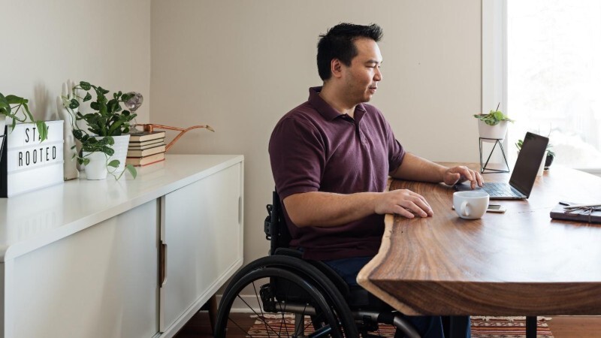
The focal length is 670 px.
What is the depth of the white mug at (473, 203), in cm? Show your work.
Opposite edges: (452, 204), (488, 204)
True span ~ 9.3 cm
Span in pixels = 488 - 452 = 36 px
Distance = focal length * true span / span in pixels = 670 * 9.3 / 36 = 173.1 cm
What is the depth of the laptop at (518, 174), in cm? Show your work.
Opposite edges: (459, 191), (536, 133)
True span ~ 32.1 cm
Span in pixels = sqrt((536 - 459)**2 + (191 - 133)**2) = 96 px
Distance = focal length * true span / span in pixels = 670 * 32.1 / 96 = 224.0 cm
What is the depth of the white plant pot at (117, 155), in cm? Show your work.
Opposite edges: (123, 134), (116, 176)
True span ~ 15.6 cm
Span in pixels = sqrt((123 - 116)**2 + (176 - 134)**2) = 43 px
Distance = focal length * true span / span in pixels = 670 * 15.6 / 43 = 243.1 cm
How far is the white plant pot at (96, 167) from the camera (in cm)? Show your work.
Opposite edges: (95, 151), (95, 180)
True span ~ 9.8 cm
Span in pixels = 180 - 151 = 29 px
Distance = focal length * true span / span in pixels = 670 * 9.8 / 29 = 226.4 cm
